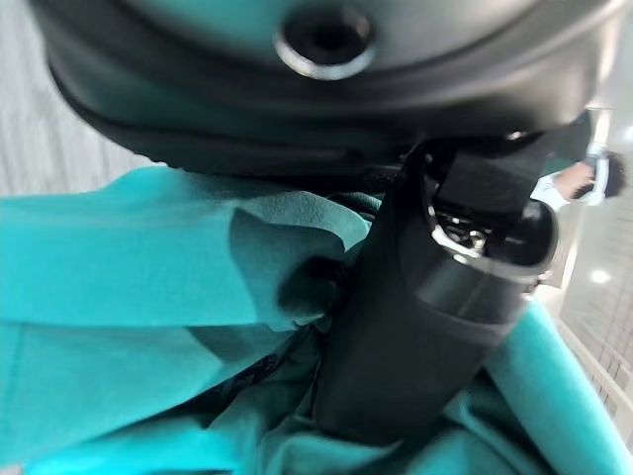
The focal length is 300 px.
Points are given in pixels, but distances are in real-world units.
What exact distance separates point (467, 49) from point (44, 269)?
0.10 metres

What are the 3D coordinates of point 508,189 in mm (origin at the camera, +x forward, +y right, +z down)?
(63, 38, -13)

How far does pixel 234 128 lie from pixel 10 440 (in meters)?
0.09

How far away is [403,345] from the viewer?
0.232 feet

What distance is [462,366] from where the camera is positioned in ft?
0.23

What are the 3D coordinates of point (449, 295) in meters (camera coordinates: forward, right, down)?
(0.062, 0.025, 0.010)

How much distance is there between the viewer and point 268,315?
0.254 ft

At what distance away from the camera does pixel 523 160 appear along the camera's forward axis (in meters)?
0.06

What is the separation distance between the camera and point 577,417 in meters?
0.07

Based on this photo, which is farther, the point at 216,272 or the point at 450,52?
the point at 216,272

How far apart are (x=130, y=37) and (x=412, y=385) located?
0.09 m

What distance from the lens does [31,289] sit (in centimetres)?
7.1

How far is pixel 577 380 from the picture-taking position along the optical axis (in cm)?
7.4

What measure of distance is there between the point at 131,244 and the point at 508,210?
92 millimetres

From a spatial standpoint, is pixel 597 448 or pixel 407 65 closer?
pixel 407 65

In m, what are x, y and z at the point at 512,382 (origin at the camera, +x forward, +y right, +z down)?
(0.076, 0.046, 0.034)

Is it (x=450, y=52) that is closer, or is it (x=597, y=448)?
(x=450, y=52)

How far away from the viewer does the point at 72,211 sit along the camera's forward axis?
0.09 metres

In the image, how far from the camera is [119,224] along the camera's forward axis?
80 millimetres

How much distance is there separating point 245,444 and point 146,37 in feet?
0.30

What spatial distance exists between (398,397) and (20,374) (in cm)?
9.0
